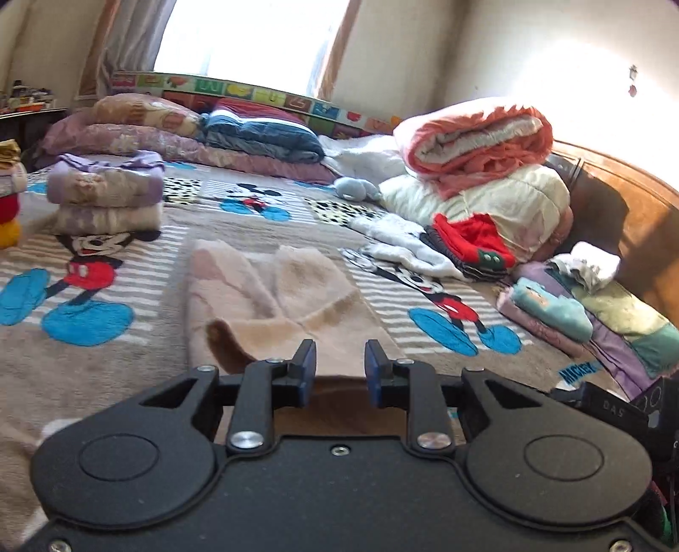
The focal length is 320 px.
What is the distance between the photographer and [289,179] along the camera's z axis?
4.214ft

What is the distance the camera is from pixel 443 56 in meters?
1.708

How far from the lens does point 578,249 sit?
725 millimetres

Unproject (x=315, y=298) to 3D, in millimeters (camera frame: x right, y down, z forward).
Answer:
(-34, 32, 414)

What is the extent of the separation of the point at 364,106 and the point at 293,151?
0.742 meters

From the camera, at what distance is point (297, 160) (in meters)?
1.329

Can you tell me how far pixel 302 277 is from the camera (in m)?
0.450

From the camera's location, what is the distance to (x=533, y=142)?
2.913 ft

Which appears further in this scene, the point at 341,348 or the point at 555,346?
the point at 555,346

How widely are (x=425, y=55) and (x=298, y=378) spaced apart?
2239 mm

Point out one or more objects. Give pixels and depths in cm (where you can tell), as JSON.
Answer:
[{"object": "pink garment", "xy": [272, 289], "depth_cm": 41.7}, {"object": "beige plush cartoon-mouse bed blanket", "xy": [127, 374], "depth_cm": 22.2}, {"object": "black device casing", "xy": [624, 421]}]

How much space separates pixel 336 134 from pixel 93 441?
1.917 metres

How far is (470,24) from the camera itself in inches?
58.60

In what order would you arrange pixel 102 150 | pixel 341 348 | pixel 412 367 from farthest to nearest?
pixel 102 150, pixel 341 348, pixel 412 367

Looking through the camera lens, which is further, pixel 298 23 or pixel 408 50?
pixel 408 50

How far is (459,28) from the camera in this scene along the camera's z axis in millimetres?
1590

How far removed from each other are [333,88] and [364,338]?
174.3cm

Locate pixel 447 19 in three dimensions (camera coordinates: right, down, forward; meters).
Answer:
(0.743, -1.765, 1.569)
